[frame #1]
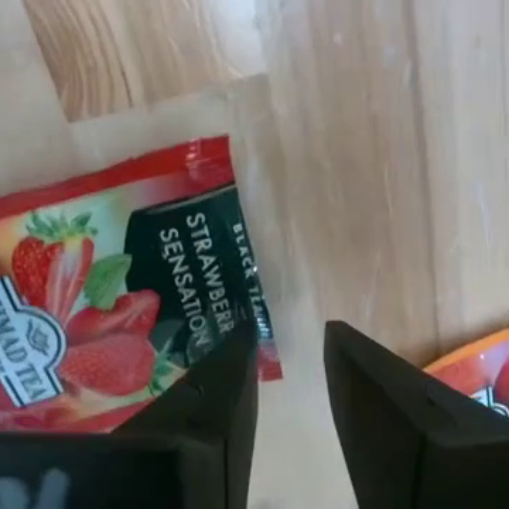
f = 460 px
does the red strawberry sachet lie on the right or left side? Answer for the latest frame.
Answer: left
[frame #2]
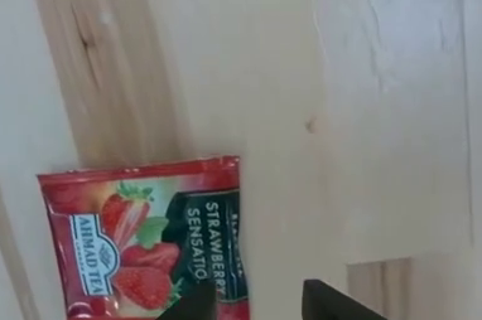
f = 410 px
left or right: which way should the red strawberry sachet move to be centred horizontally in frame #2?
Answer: right
